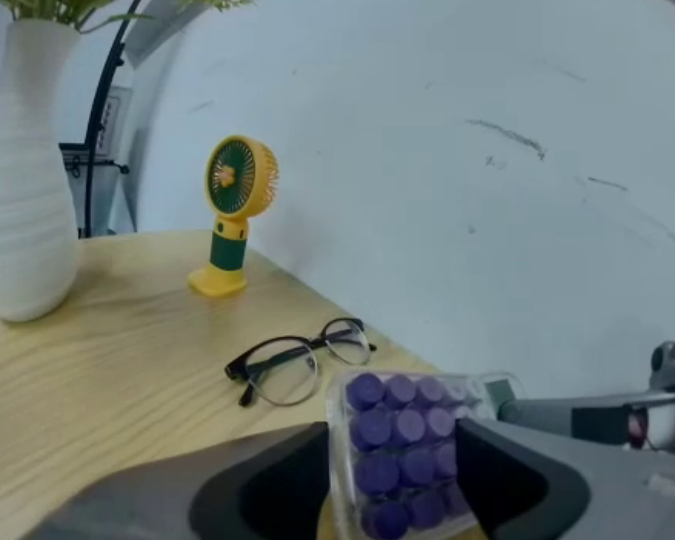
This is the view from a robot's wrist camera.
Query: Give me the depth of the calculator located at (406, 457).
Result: 7.5 cm
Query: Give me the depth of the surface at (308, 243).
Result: 30.2 cm
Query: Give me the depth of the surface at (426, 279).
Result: 22.1 cm
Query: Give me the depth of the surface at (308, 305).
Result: 26.3 cm
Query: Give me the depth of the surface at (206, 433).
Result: 10.7 cm
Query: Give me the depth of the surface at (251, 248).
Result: 36.3 cm
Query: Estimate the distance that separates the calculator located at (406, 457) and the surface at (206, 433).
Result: 10.8 cm
